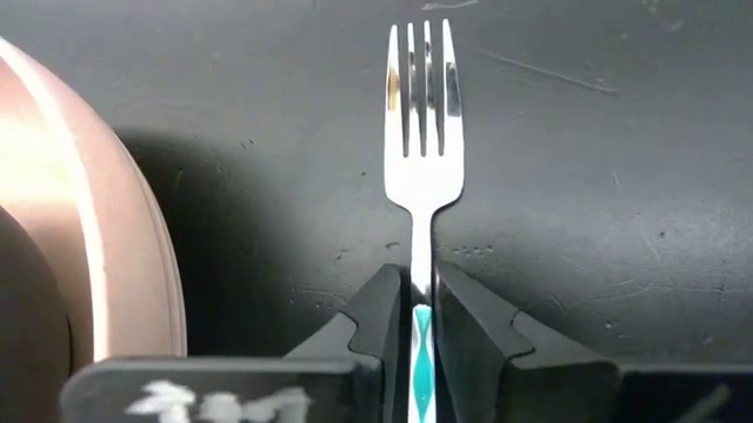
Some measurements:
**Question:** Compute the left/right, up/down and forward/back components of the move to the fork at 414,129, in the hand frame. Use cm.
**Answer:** Right by 0.0 centimeters, up by 3.9 centimeters and forward by 1.7 centimeters.

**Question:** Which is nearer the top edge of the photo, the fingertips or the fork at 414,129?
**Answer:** The fork at 414,129.

